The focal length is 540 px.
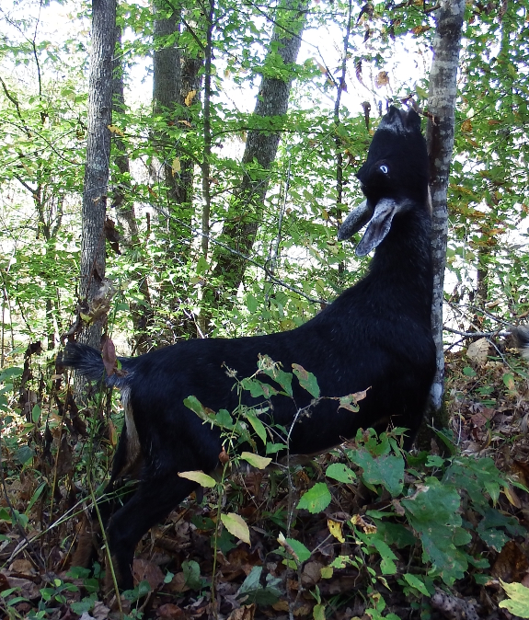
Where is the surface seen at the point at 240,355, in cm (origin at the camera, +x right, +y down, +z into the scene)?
(-13, 25, 293)

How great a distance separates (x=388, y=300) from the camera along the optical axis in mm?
3033

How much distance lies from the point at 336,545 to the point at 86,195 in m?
4.95

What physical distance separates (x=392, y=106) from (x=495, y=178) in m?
1.70

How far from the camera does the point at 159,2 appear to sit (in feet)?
24.0

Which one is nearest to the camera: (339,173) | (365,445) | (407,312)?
(365,445)

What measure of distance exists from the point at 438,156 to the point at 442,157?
0.08 feet

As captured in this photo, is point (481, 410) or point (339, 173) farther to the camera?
point (339, 173)

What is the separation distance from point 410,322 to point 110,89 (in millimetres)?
5301

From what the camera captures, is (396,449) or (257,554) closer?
(396,449)

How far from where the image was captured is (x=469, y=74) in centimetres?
538

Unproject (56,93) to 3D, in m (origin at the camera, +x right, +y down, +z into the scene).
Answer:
(-4.58, -4.77, 11.95)

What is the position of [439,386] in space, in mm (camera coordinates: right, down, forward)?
(1132, 497, 3510)

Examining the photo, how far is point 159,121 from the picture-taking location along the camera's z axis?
709cm

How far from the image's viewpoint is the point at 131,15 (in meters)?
8.41

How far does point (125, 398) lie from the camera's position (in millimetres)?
2893

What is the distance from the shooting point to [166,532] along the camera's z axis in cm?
316

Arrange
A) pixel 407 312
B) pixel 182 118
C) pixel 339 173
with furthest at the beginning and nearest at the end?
pixel 182 118
pixel 339 173
pixel 407 312

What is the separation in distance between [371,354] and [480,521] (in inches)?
37.5

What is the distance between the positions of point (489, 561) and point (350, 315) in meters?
1.40

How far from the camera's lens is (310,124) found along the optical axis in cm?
671

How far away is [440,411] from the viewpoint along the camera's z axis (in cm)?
351

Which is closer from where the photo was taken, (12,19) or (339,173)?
(339,173)
